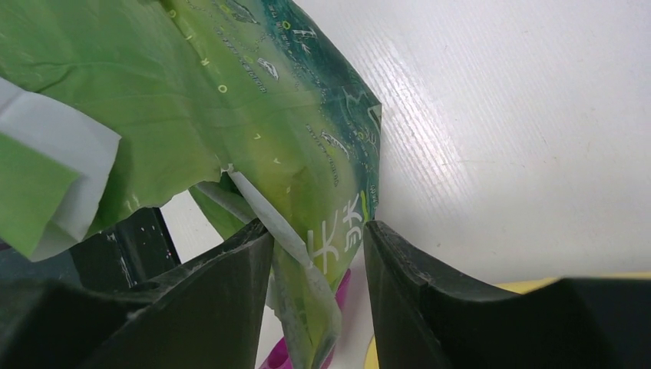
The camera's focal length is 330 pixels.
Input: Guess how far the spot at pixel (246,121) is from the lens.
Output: 0.142 m
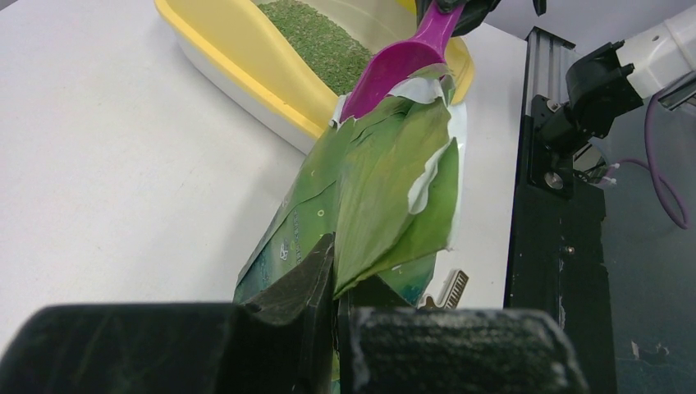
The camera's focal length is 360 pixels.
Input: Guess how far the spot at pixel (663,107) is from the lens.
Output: 0.696 m
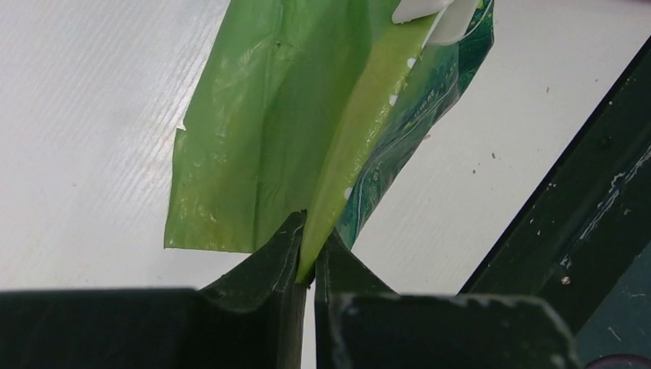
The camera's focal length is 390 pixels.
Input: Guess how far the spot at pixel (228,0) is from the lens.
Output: 0.263 m
